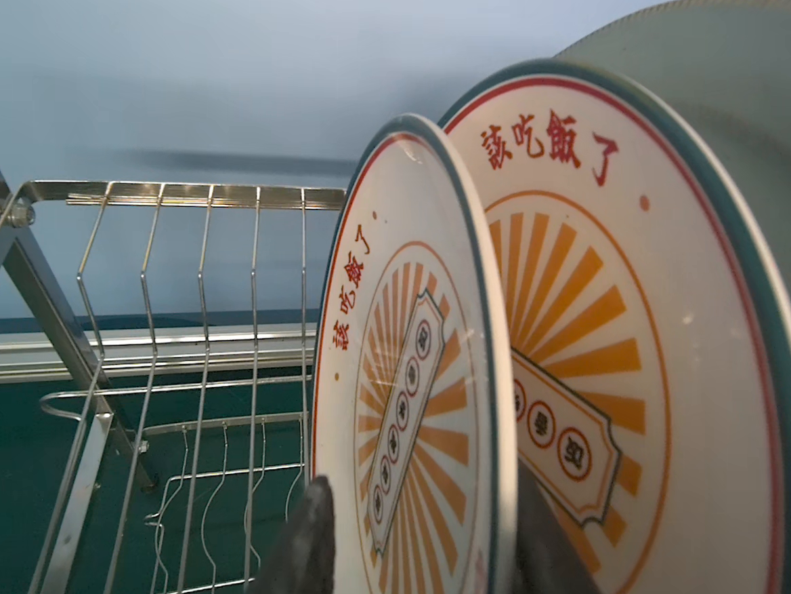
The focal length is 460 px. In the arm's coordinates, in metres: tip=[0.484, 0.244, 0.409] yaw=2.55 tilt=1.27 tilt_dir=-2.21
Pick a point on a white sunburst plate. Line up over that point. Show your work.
White sunburst plate: at (412, 422)
Where the gripper would land: (359, 588)
Offset right in the picture ≈ 0.010 m
Offset up in the picture ≈ 0.033 m
Picture right, in the arm's axes = (cos(yaw), sin(yaw)) = (cos(2.55), sin(2.55)) = (-0.830, 0.558)
Picture up, in the arm's axes = (-sin(yaw), cos(yaw)) = (-0.558, -0.830)
Move = offset right · picture right + offset up · picture up = 0.010 · (-0.830, 0.558) + 0.033 · (-0.558, -0.830) = (-0.027, -0.022) m
Target = tip + move = (0.484, 0.244) + (-0.027, -0.022) = (0.457, 0.222) m
Length of the move = √((-0.027)² + (-0.022)²) = 0.035 m
Lined up to begin with (within 0.02 m)? 0.035 ≥ 0.02, so no
